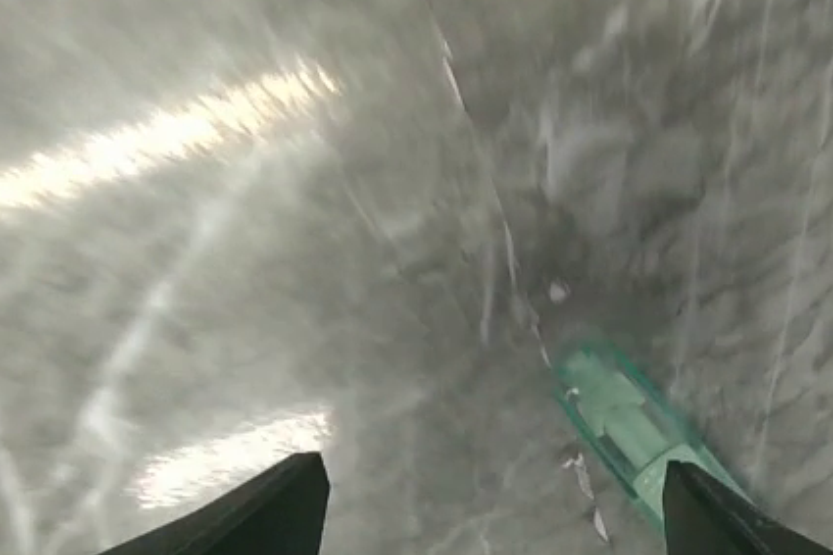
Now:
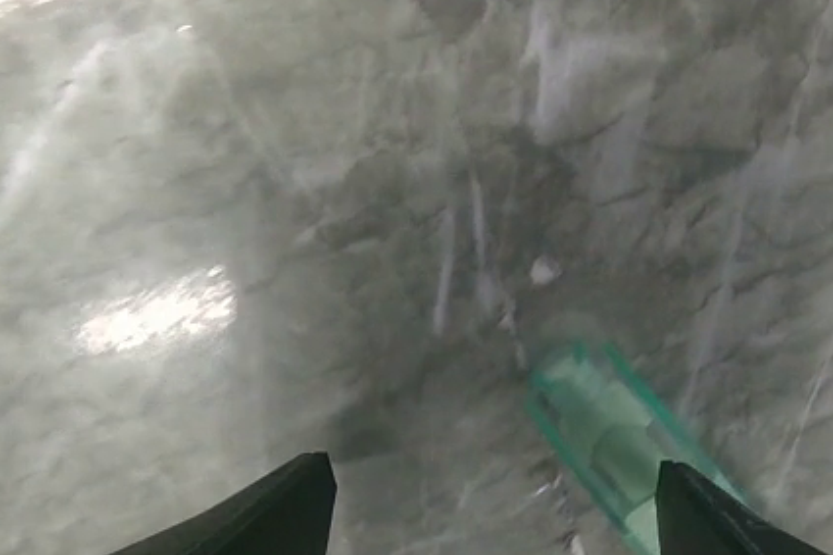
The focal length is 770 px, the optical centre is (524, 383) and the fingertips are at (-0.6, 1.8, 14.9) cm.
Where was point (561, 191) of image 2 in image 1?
[567, 232]
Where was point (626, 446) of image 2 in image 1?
[630, 422]
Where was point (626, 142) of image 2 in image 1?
[610, 196]
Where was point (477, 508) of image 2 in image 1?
[518, 487]
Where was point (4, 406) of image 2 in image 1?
[171, 408]
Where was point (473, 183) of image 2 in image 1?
[505, 229]
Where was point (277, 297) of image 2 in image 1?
[368, 317]
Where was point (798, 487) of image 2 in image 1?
[773, 465]
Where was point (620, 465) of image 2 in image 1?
[626, 438]
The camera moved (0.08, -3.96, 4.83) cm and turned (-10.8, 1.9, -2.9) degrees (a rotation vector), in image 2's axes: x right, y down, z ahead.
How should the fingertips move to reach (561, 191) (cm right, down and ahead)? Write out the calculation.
Same point in image 1: (567, 232)
Lens distortion: small
Corrected for the turn = (567, 232) rotated by (10.8, -1.9, 2.9) degrees = (555, 76)
Shift in y = 76 - 191 = -115 px
Pixels from centre = 76 - 383 = -307 px
Depth = (focal length × move down - pixels from centre × move ahead) / shift = (770 × (-3.96) - (-307) × 4.83) / (-115) = (-3049.2 - (-1482.81)) / (-115) = -1566.39 / (-115) = 13.6 cm
Right of the camera = (x - centre x) × depth / focal length = (561 - 524) × 13.6 / 770 = 0.7 cm
Down from the camera = (y - centre y) × depth / focal length = (191 - 383) × 13.6 / 770 = -3.4 cm
From the fingertips = (right, down, depth) - fingertips = (0.7, -3.4, 13.6) - (-0.6, 1.8, 14.9) = (1.3, -5.2, -1.3) cm
Between the fingers? no
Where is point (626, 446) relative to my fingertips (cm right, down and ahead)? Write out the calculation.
Same point in image 1: (630, 422)
Lens distortion: small
Corrected for the turn = (630, 422) rotated by (10.8, -1.9, 2.9) degrees = (606, 281)
Shift in y = 281 - 446 = -165 px
Pixels from centre = 281 - 383 = -102 px
Depth = (focal length × move down - pixels from centre × move ahead) / shift = (770 × (-3.96) - (-102) × 4.83) / (-165) = (-3049.2 - (-492.66)) / (-165) = -2556.54 / (-165) = 15.5 cm
Right of the camera = (x - centre x) × depth / focal length = (626 - 524) × 15.5 / 770 = 2.1 cm
Down from the camera = (y - centre y) × depth / focal length = (446 - 383) × 15.5 / 770 = 1.3 cm
From the fingertips = (right, down, depth) - fingertips = (2.1, 1.3, 15.5) - (-0.6, 1.8, 14.9) = (2.7, -0.5, 0.6) cm
Between the fingers? maybe
